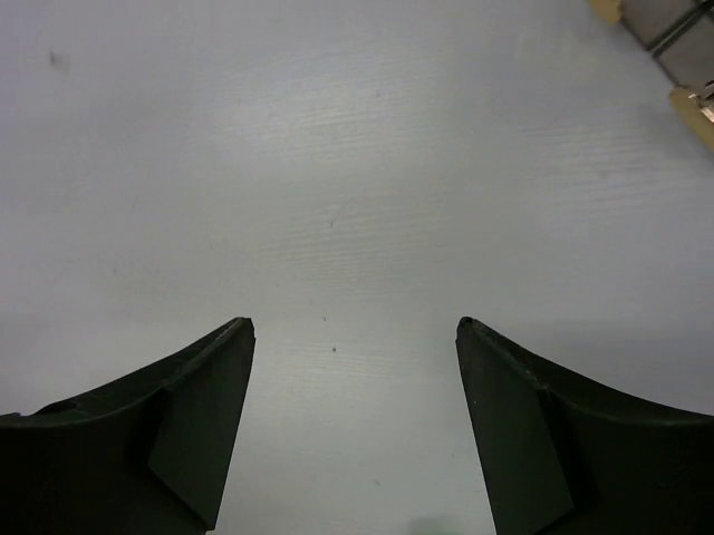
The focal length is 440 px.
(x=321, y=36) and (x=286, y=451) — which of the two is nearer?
(x=321, y=36)

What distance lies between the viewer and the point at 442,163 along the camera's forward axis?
273 millimetres

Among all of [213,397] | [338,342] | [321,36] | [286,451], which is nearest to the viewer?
[213,397]

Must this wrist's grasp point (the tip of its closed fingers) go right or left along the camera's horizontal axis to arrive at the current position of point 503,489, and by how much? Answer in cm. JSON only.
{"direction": "right", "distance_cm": 3.5}

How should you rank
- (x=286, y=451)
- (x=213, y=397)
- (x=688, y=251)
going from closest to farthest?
(x=213, y=397), (x=688, y=251), (x=286, y=451)

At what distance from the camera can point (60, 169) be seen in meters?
0.374

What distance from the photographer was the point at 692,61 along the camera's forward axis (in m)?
0.199

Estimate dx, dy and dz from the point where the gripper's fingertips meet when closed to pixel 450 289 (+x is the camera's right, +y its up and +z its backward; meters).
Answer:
(0.063, 0.006, -0.136)

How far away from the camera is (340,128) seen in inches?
11.41

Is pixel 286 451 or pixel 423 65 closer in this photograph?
pixel 423 65

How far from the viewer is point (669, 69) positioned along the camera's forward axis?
0.221 meters

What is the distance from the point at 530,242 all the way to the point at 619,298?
0.060 meters

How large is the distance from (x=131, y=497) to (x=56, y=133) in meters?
0.397

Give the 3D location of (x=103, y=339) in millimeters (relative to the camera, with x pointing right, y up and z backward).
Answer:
(-225, -66, -393)

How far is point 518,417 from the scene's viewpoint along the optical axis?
9.2 centimetres

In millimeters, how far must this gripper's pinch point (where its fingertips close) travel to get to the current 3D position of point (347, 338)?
168

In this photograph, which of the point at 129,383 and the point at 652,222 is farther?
the point at 652,222

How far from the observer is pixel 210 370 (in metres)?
0.108

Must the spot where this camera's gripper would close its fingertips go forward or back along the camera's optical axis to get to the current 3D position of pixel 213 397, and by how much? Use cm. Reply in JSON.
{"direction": "back", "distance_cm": 3.9}

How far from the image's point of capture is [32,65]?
1.194 ft

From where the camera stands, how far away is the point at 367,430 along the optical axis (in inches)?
12.69

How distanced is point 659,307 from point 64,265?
46.0 centimetres

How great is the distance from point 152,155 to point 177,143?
27 mm

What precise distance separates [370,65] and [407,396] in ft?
0.729

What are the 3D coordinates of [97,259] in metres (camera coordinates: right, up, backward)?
(-0.221, 0.006, -0.378)

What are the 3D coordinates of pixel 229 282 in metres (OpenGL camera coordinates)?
(-0.095, -0.013, -0.339)
